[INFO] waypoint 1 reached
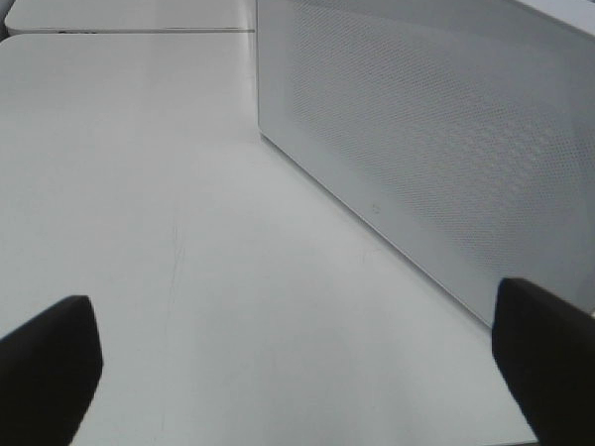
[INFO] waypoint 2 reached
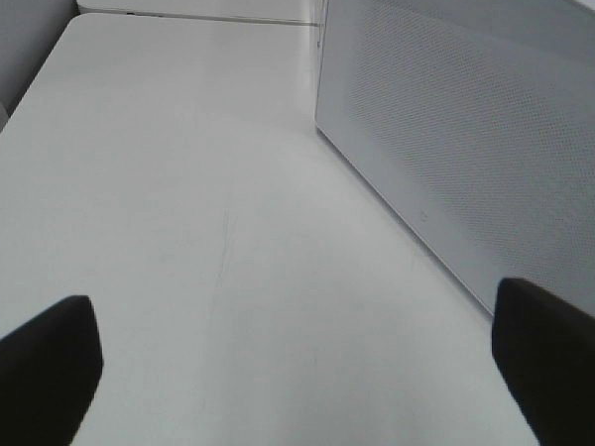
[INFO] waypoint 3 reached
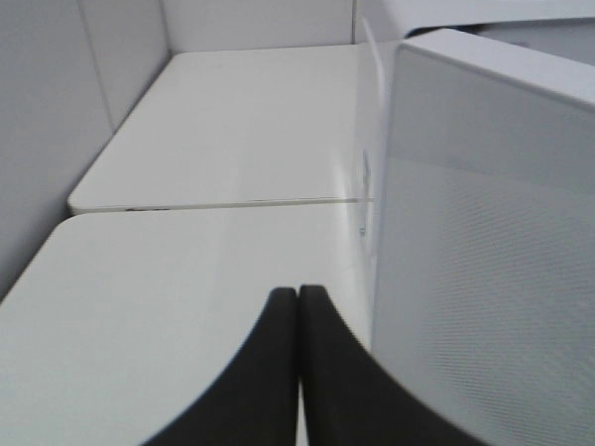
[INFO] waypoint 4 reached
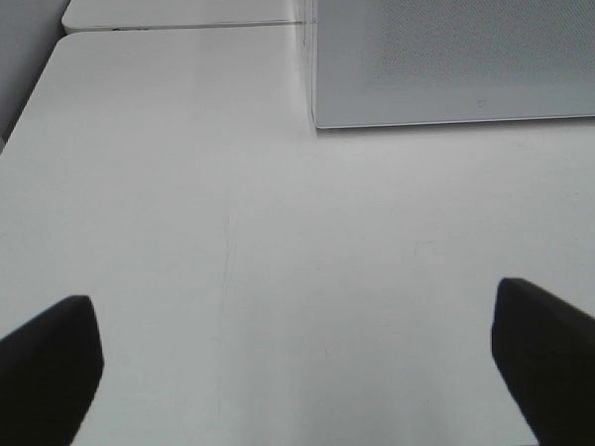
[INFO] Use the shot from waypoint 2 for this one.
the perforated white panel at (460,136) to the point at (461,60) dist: 5 cm
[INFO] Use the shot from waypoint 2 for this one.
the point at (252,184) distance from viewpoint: 48 cm
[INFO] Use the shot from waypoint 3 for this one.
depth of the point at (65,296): 48 cm
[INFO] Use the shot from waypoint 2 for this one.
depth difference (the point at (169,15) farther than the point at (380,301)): 29 cm
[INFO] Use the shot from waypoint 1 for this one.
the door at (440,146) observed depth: 35 cm
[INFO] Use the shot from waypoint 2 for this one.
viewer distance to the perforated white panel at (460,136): 35 cm
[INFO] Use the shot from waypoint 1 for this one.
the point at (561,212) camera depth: 30 cm
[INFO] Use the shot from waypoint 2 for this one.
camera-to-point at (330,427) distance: 34 cm
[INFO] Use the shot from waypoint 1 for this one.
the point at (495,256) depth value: 36 cm
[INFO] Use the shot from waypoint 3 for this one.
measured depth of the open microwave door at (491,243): 22 cm
